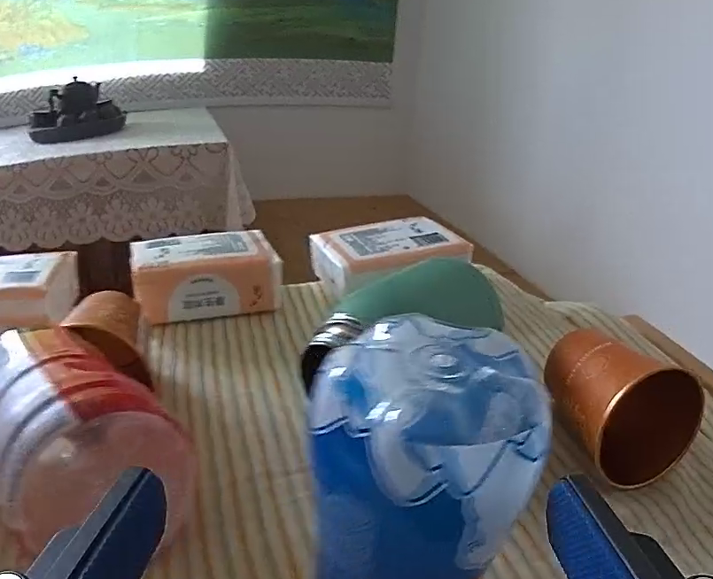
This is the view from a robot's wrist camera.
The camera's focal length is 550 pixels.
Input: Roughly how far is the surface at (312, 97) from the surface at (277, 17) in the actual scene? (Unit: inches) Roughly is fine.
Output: Straight-line distance, the surface at (312, 97) to the surface at (277, 17): 12 inches.
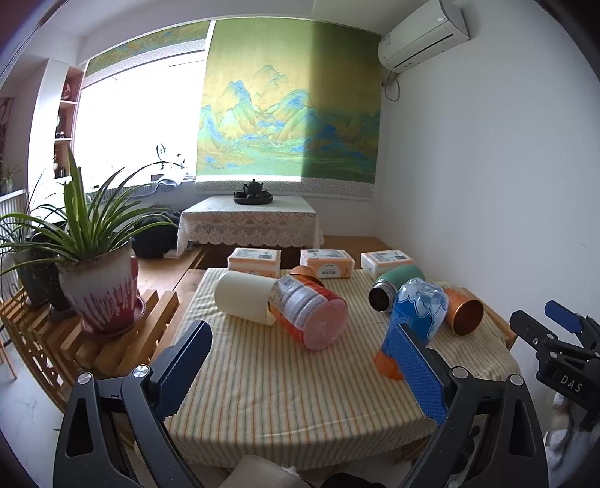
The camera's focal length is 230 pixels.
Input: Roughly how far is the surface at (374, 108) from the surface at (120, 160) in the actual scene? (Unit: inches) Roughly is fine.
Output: Straight-line distance, the surface at (374, 108) to the surface at (120, 160): 106 inches.
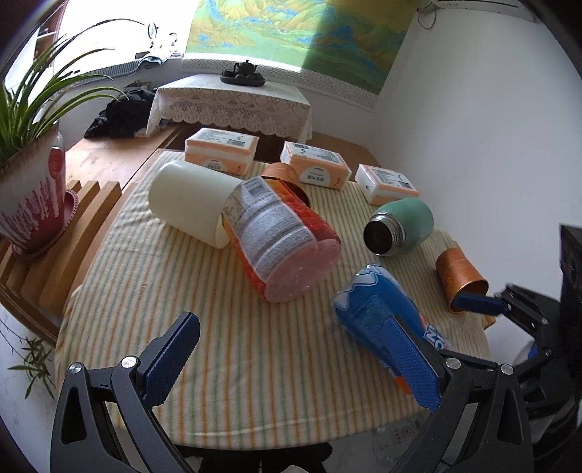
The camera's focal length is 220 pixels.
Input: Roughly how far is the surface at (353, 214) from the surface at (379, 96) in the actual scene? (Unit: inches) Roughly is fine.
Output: Straight-line distance, the surface at (353, 214) to the surface at (379, 96): 63 inches.
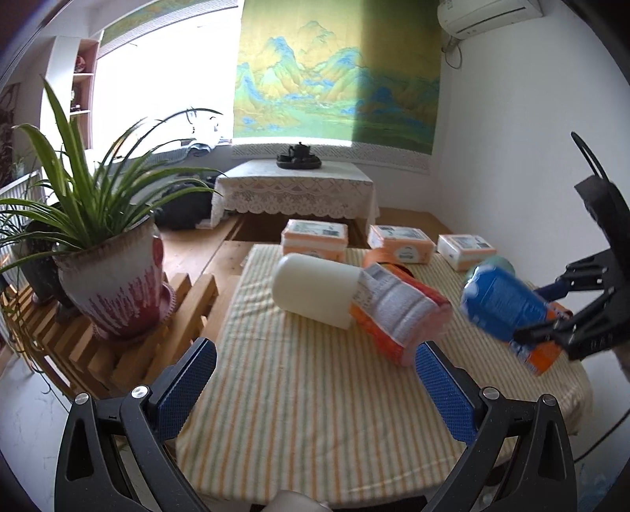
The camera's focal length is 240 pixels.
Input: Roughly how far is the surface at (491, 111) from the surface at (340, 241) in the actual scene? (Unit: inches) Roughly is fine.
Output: Straight-line distance, the surface at (491, 111) to the surface at (340, 241): 55 inches.
